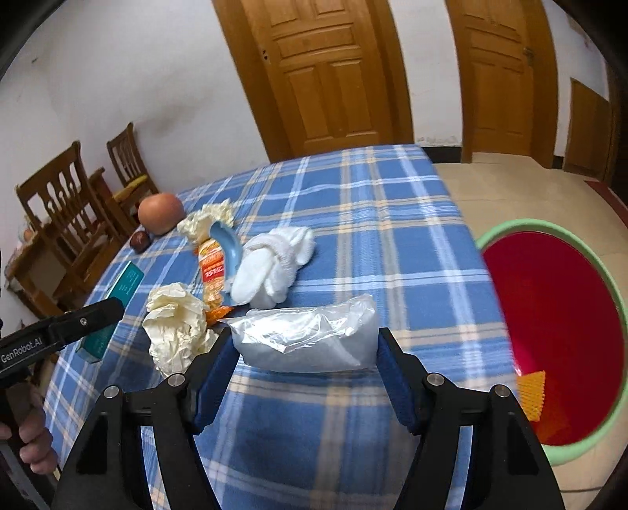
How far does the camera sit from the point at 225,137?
140.8cm

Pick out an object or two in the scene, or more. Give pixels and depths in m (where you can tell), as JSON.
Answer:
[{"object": "clear plastic bag", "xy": [306, 337]}, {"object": "white cloth", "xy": [274, 263], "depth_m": 0.172}, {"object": "orange scrap", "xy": [531, 396]}, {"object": "orange snack packet", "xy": [212, 270], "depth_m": 0.205}, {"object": "crumpled tissue", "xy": [176, 321], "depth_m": 0.137}, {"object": "blue scoop", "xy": [227, 251], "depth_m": 0.200}]

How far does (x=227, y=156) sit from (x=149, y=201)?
4.687 feet

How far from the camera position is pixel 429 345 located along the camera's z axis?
13.2cm

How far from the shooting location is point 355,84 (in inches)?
48.91

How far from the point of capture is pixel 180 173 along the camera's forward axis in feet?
5.325

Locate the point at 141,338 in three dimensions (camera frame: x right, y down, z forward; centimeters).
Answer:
(-16.9, 7.1, 19.7)

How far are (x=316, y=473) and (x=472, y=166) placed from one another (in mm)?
1797

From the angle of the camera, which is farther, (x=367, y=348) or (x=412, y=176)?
(x=412, y=176)

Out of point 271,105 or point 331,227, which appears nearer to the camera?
point 331,227

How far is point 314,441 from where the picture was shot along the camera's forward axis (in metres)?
0.111

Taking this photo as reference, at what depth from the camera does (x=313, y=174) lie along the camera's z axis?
12.92 inches

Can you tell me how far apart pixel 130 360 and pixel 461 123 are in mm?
1814

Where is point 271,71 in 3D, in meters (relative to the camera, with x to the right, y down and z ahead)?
(-0.253, -1.335, 1.230)

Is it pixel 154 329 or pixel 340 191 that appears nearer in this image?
pixel 154 329

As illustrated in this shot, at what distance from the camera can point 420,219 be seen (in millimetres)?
209

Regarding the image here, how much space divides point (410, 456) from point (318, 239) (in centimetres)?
19.1

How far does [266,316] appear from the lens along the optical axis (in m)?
0.110
